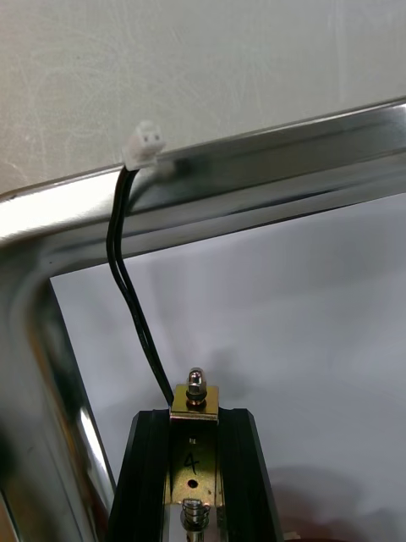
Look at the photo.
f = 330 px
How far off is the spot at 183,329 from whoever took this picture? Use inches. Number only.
4.4
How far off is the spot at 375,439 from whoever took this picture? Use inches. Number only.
4.7
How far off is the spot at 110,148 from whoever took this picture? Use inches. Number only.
4.2
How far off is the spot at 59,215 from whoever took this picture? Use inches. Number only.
3.1
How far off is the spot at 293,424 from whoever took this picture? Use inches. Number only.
4.6
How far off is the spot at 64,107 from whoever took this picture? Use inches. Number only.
4.1
